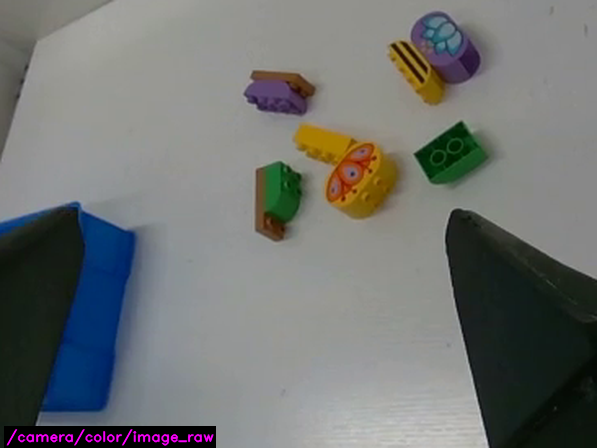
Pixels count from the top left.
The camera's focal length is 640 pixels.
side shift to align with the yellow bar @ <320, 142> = right: 3.4cm
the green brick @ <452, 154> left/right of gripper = right
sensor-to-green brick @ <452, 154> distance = 50.2cm
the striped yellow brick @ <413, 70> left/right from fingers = right: 11.2cm
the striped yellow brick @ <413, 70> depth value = 54.7cm
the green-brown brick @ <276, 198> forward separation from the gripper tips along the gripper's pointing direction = 25.2cm
